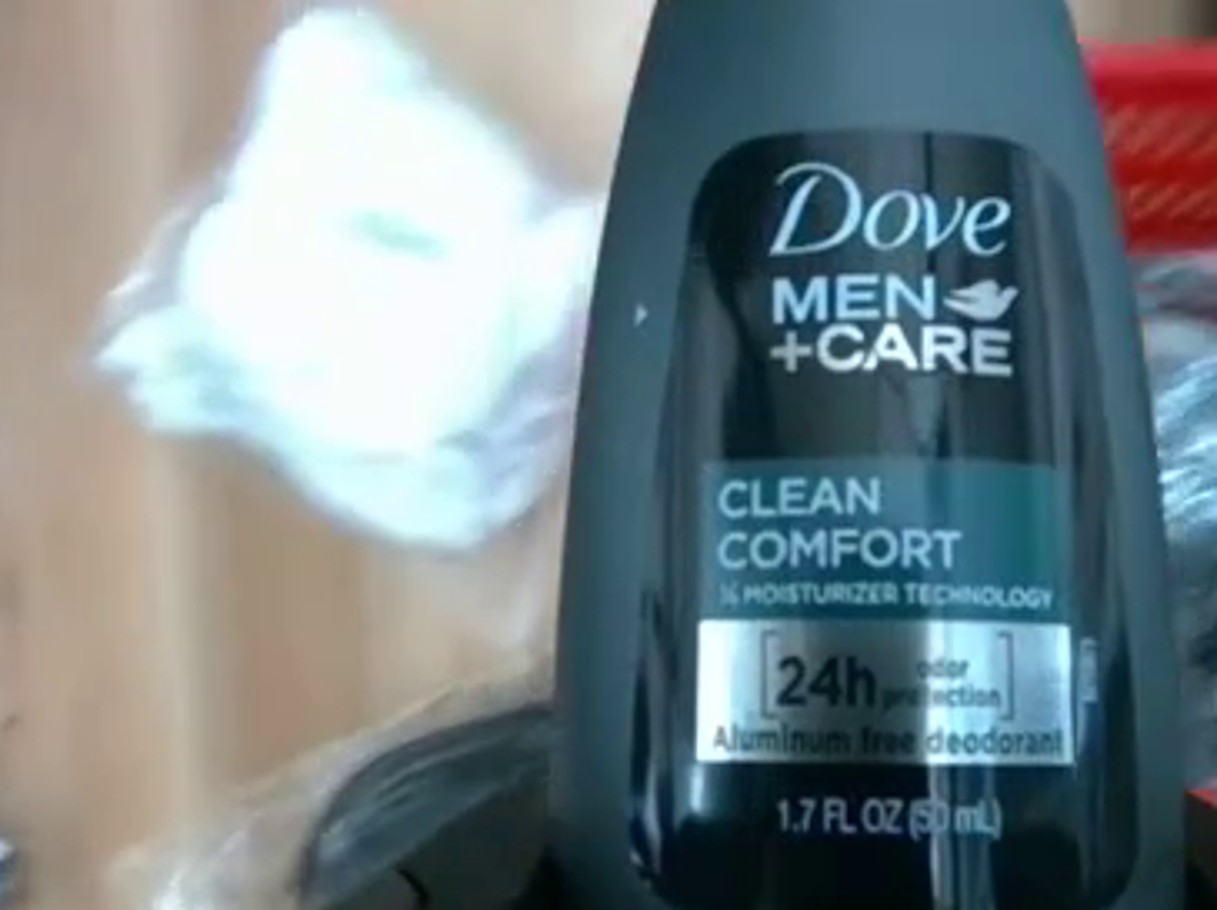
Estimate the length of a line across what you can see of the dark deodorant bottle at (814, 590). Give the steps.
True size: about 4.4 cm
Edges: (565, 590), (1165, 590)
Size in the image = 1165 - 565 = 600 px
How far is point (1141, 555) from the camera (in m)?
0.078
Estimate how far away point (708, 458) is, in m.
0.074
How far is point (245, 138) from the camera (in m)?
0.192
